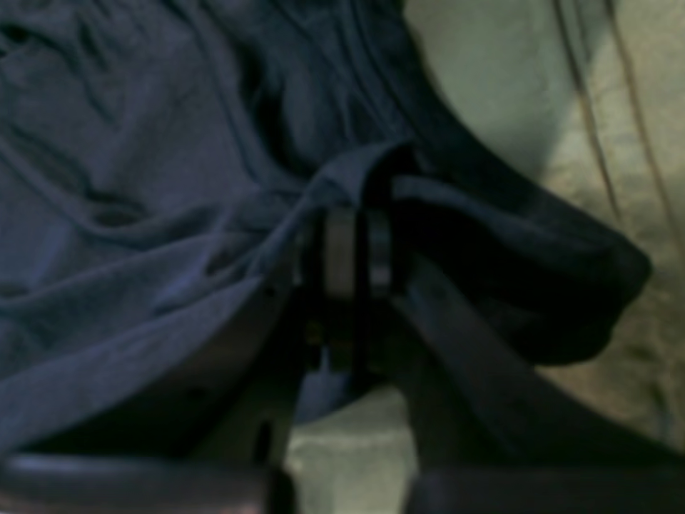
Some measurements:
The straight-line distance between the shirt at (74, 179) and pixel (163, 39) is 91 mm.
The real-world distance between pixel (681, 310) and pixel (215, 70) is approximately 209 mm.
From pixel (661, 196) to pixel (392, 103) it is 96 mm.
